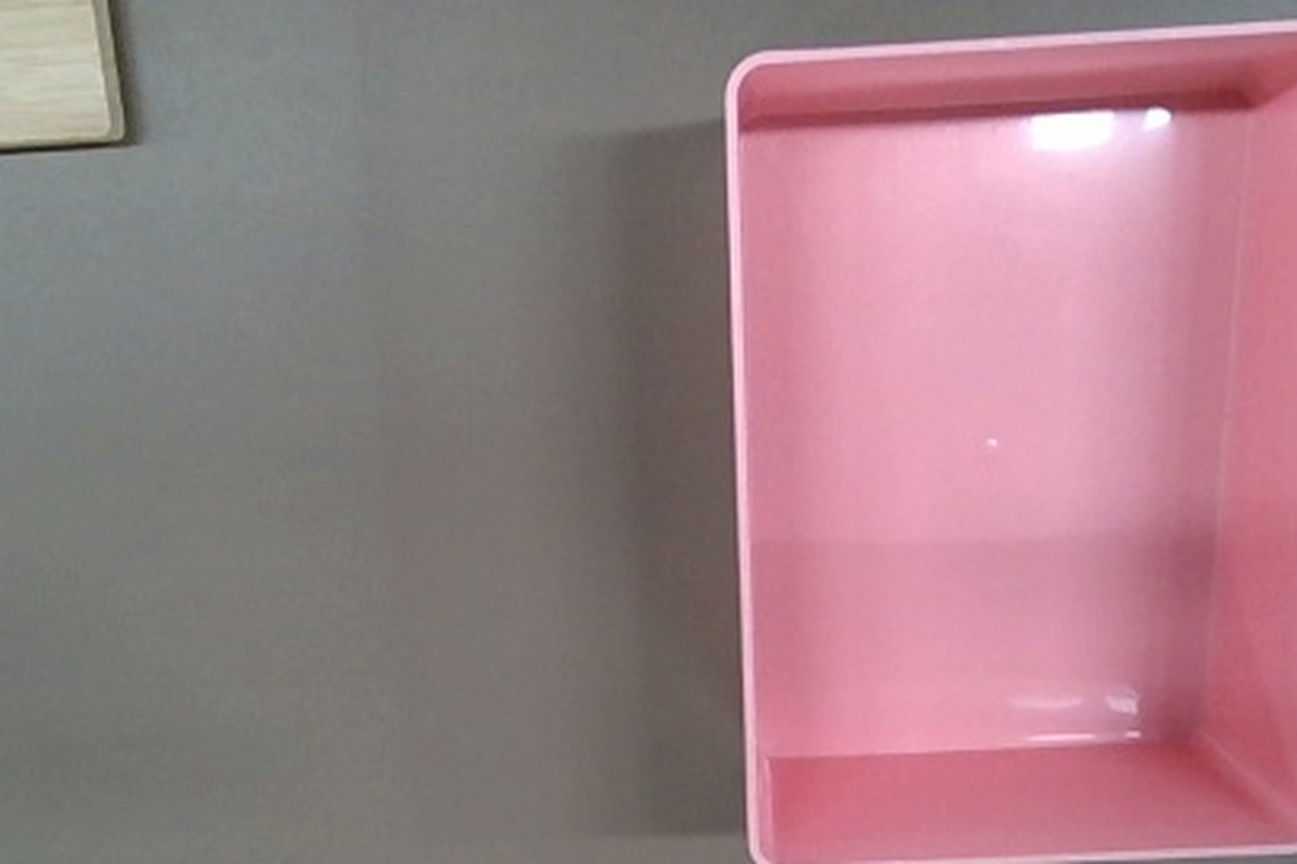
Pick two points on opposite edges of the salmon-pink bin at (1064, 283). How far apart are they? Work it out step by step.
Actual size: about 32.3 cm
Edges: (1069, 35), (1095, 858)
Size in the image = sqrt((1095 - 1069)^2 + (858 - 35)^2) = 823 px
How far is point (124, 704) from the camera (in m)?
0.610
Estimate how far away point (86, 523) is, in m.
0.585
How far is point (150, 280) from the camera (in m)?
0.552
